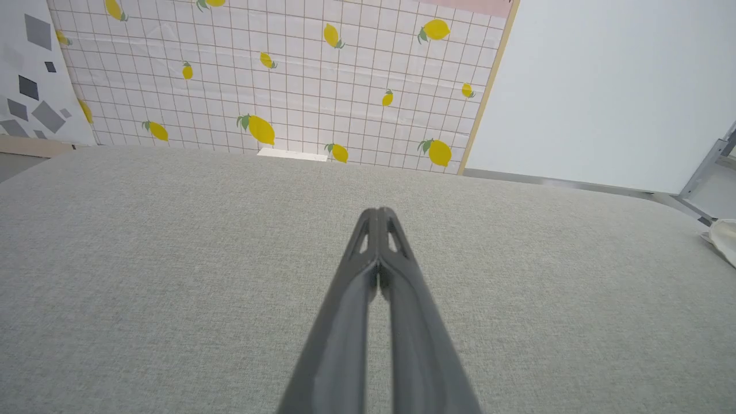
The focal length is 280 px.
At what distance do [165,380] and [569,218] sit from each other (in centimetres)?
45.5

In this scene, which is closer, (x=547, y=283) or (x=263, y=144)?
(x=547, y=283)

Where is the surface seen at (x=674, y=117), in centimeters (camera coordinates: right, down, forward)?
(116.8, -30.8, 102.0)

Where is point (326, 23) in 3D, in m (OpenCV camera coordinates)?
(-0.102, -0.450, 0.725)

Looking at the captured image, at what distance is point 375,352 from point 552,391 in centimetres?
11.9

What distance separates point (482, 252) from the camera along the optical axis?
285 mm

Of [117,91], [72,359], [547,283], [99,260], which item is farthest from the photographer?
[117,91]

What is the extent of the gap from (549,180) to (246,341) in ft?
4.26

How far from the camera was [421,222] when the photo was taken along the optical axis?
0.32m

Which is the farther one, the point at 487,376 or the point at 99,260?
the point at 99,260

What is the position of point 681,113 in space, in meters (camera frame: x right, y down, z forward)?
(1.188, -0.319, 1.011)

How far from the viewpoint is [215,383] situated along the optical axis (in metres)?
0.17

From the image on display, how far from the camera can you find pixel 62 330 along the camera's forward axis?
0.18 meters

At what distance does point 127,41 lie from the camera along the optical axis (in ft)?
2.43

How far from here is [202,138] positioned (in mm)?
893

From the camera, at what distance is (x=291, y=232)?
0.28 metres

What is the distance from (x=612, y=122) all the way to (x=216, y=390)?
1.39 metres

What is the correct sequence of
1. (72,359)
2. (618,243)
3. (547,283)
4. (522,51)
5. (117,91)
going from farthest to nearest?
(522,51)
(117,91)
(618,243)
(547,283)
(72,359)

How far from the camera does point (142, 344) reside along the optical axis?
178 millimetres

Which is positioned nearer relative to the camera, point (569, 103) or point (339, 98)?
point (339, 98)

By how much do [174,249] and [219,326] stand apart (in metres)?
0.09

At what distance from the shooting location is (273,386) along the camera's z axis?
167 mm

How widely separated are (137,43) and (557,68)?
1.27 metres
